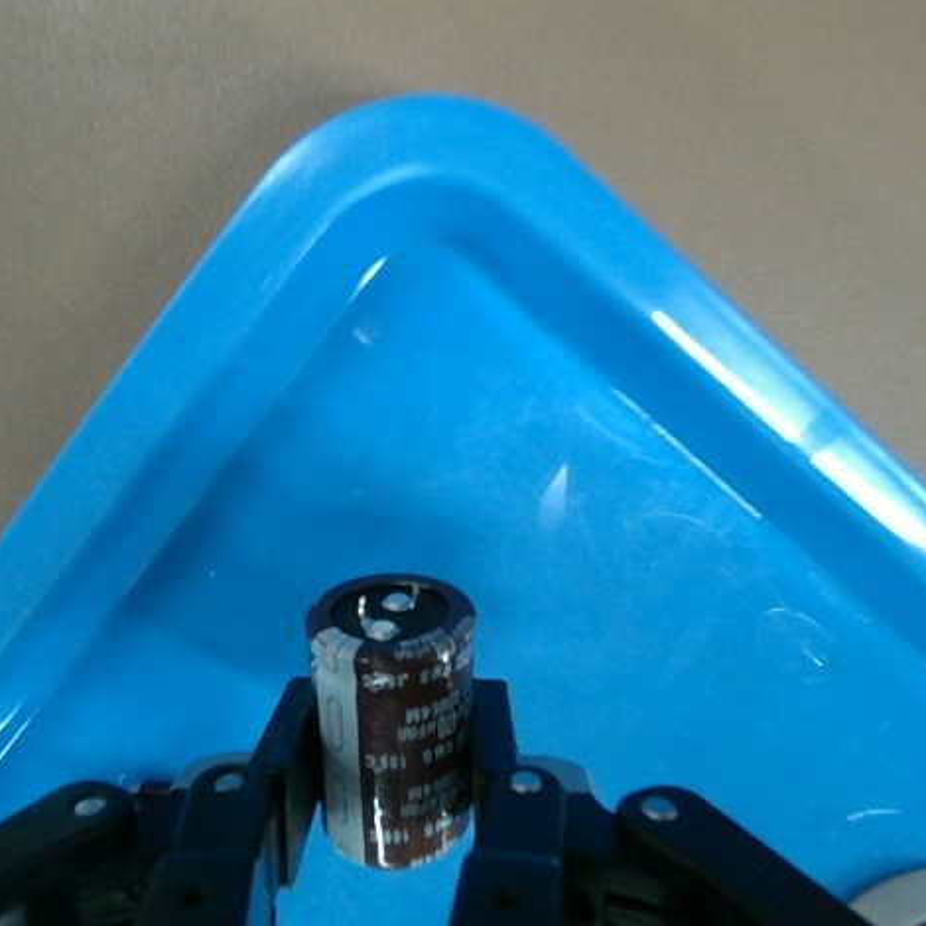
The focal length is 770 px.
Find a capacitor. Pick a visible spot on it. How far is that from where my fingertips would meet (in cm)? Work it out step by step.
Where the fingertips would meet: pixel (395, 750), depth ≈ 16.4 cm
Capacitor: pixel (391, 635), depth ≈ 13.2 cm
Ahead = object depth - fingertip depth = 13.2 - 16.4 = -3.2 cm
Right of the fingertips ≈ 0.1 cm
Down from the fingertips ≈ -3.2 cm
Total distance = √(ahead² + right² + down²) = √((-3.2)² + 0.1² + (-3.2)²) = 4.5 cm
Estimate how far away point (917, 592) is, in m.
0.157
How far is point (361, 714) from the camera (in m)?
0.128
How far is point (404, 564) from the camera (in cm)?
17.6
